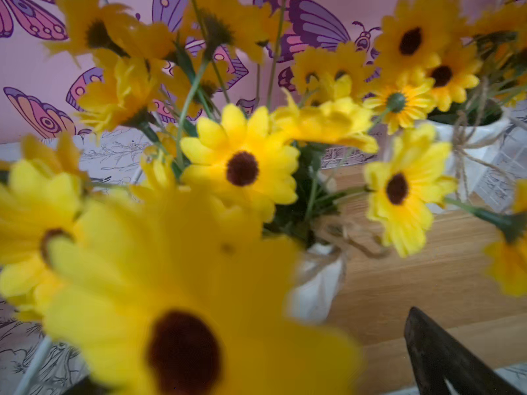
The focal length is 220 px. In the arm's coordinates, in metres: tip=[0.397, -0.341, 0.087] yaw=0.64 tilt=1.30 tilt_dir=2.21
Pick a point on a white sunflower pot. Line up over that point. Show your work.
White sunflower pot: pixel (486, 133)
Spot straight below the gripper: (298, 360)
Gap right in the image ≈ 0.135 m
Gap up in the image ≈ 0.105 m
Image right, in the arm's axes = (cos(yaw), sin(yaw)) = (cos(0.64), sin(0.64)) = (0.802, 0.597)
Image up, in the arm's axes = (-sin(yaw), cos(yaw)) = (-0.597, 0.802)
Move = gap right * image right + gap up * image up = 0.135 * (0.802, 0.597) + 0.105 * (-0.597, 0.802) = (0.046, 0.165) m
Goal = tip + move = (0.397, -0.341) + (0.046, 0.165) = (0.443, -0.176) m
Length of the move = sqrt(0.046^2 + 0.165^2) = 0.171 m
Already lined up (within 0.02 m)? 0.171 >= 0.02, so no
